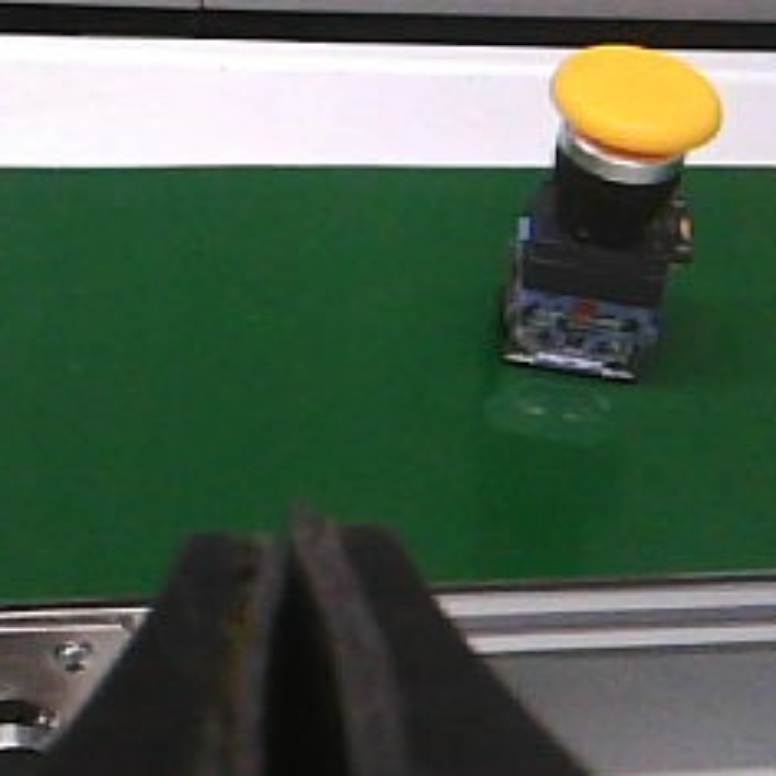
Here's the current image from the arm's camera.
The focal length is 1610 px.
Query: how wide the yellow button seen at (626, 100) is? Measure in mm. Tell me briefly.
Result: I'd say 35 mm.
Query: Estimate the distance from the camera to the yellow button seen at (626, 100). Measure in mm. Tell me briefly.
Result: Close to 355 mm.
